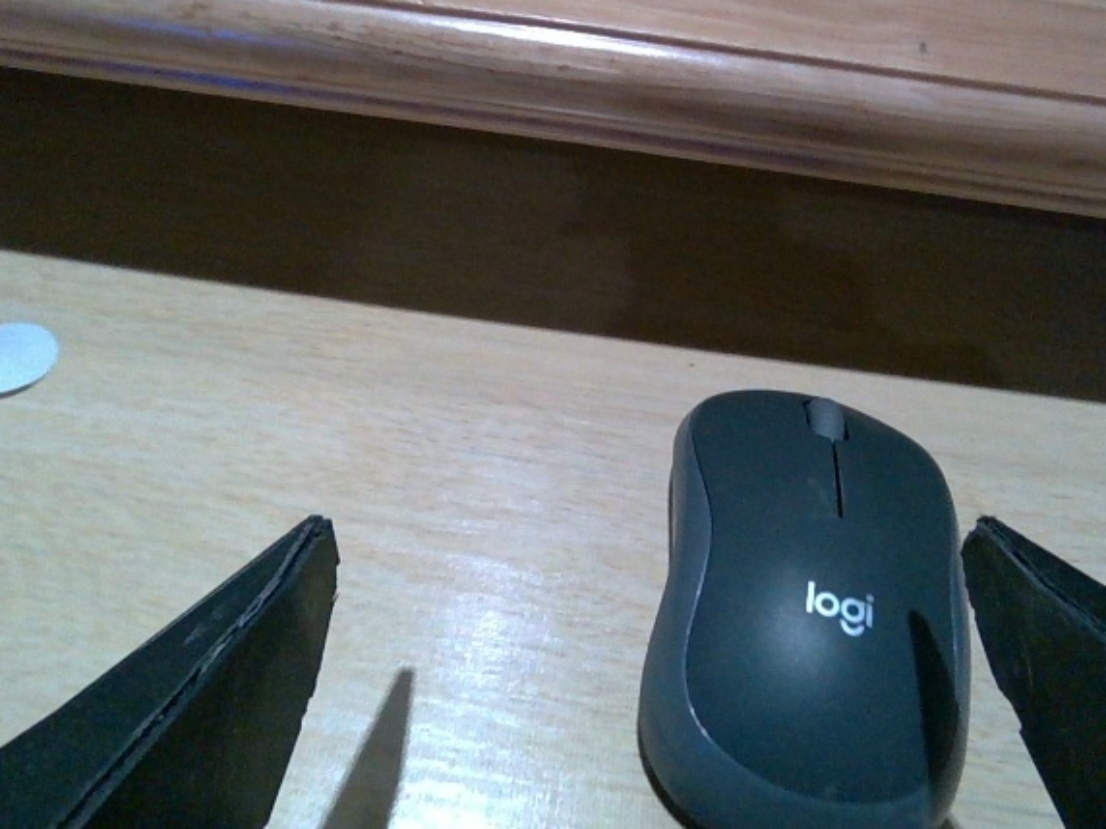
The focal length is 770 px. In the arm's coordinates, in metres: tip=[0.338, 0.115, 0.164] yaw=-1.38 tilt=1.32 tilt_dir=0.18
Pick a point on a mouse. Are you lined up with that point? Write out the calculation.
Mouse: at (807, 617)
Spot straight below the gripper: (600, 730)
Offset right in the image ≈ 0.029 m
Offset up in the image ≈ 0.005 m
Image right, in the arm's axes = (cos(yaw), sin(yaw)) = (cos(-1.38), sin(-1.38)) = (0.190, -0.982)
Image up, in the arm's axes = (-sin(yaw), cos(yaw)) = (0.982, 0.190)
Move = offset right × image right + offset up × image up = 0.029 × (0.190, -0.982) + 0.005 × (0.982, 0.190) = (0.010, -0.028) m
Goal = tip + move = (0.338, 0.115) + (0.010, -0.028) = (0.348, 0.087) m
Distance to move = √(0.010² + (-0.028)²) = 0.030 m
Lined up (within 0.02 m)? 0.030 ≥ 0.02, so no
